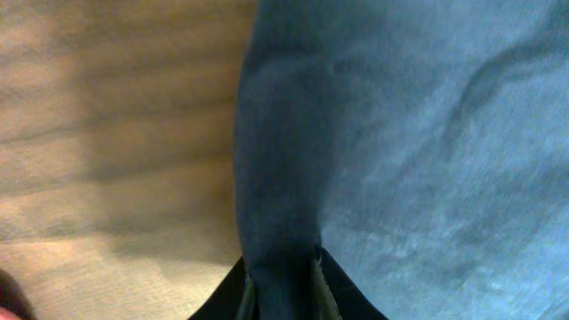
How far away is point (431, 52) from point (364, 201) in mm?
51

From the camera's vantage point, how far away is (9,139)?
84 mm

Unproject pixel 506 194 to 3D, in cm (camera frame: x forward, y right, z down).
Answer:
(10.3, 7.9, 1.2)

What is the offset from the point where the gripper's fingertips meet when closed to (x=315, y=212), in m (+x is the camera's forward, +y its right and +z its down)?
(0.001, 0.010, -0.016)

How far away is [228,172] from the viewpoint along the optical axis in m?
0.091

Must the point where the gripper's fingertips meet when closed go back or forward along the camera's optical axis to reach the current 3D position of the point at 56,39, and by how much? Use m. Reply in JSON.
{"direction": "back", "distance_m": 0.017}

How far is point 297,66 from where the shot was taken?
85mm

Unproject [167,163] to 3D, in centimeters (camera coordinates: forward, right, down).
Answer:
(8.9, -3.7, 0.1)

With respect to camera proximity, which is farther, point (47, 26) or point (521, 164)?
point (521, 164)

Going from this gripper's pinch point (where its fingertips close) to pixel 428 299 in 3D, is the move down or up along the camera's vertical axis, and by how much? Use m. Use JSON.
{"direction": "down", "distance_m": 0.021}

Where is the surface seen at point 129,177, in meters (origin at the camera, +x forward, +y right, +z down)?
(0.090, -0.049, 0.005)

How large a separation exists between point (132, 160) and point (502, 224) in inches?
5.17

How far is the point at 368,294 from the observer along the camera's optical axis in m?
0.109

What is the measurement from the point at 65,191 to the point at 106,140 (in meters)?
0.022

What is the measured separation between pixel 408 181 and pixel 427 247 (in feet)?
0.093

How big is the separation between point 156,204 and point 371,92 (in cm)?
7.6

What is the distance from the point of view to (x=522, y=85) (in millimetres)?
92

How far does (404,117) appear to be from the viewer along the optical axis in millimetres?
91

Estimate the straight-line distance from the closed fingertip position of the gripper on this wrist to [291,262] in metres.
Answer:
0.003

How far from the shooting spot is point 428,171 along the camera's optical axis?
98 millimetres

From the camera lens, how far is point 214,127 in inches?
3.44

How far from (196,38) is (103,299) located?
0.307 feet

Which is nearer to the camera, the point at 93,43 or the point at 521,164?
the point at 93,43

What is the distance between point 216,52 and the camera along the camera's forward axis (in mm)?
82
